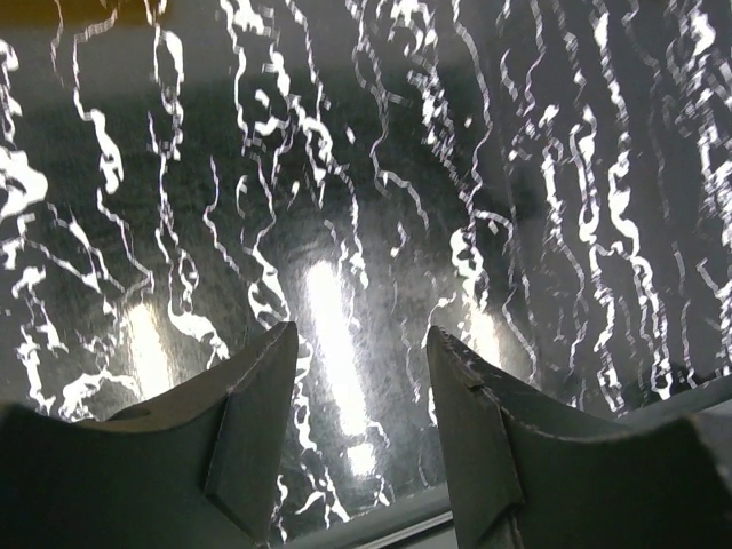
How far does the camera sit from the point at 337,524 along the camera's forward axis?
13.46 inches

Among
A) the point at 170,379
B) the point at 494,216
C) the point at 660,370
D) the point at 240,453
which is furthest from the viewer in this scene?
the point at 660,370

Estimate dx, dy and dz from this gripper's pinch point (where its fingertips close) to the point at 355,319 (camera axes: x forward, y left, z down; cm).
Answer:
(19.4, 0.8, 1.2)

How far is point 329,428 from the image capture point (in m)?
0.339

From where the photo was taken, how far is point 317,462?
336 millimetres

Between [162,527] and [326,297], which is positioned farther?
[326,297]

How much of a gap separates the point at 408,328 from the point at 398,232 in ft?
0.252

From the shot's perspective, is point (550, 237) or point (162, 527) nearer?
point (162, 527)

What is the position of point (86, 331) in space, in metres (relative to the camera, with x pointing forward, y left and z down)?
(0.291, 0.185, 0.035)

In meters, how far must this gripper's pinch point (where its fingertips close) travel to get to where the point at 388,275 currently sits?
0.203

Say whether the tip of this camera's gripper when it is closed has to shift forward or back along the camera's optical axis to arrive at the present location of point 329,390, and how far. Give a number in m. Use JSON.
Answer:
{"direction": "forward", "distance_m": 0.189}

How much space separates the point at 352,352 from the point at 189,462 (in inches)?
11.16

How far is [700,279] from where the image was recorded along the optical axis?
1.463 feet

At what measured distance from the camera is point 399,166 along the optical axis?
35.2 cm

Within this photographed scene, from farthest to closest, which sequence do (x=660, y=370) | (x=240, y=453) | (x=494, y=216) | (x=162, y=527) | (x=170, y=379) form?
(x=660, y=370)
(x=494, y=216)
(x=170, y=379)
(x=240, y=453)
(x=162, y=527)

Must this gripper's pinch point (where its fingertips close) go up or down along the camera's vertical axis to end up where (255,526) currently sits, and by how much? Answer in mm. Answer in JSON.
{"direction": "down", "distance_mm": 37}

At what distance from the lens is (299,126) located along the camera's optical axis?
329 mm

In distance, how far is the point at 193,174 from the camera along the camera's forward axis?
309 mm

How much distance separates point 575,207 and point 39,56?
1.384 feet

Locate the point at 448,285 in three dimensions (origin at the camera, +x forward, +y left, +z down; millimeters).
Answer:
(366, -66, 5)

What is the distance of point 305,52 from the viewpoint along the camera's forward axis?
1.082 ft

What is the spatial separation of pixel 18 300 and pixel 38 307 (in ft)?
0.038

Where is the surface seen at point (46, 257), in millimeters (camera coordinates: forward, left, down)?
(284, 207, -13)

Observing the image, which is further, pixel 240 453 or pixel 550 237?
pixel 550 237

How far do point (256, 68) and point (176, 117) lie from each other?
2.65 inches

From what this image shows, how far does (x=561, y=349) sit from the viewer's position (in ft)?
1.307

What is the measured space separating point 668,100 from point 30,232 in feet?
1.805
